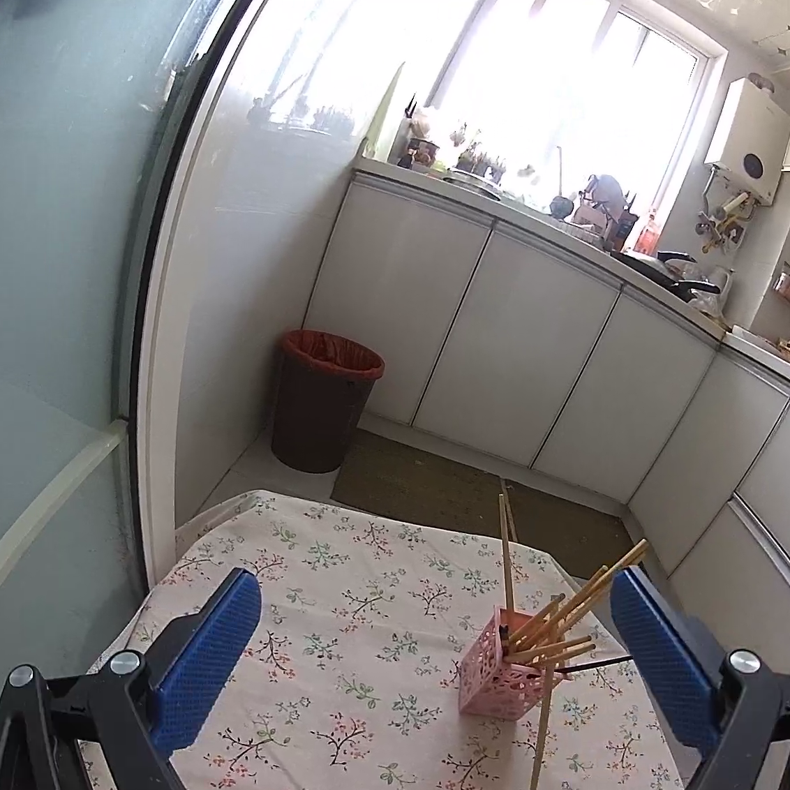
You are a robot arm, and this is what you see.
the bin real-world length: 37.5 centimeters.
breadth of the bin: 21.0 centimeters.
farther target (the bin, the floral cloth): The bin.
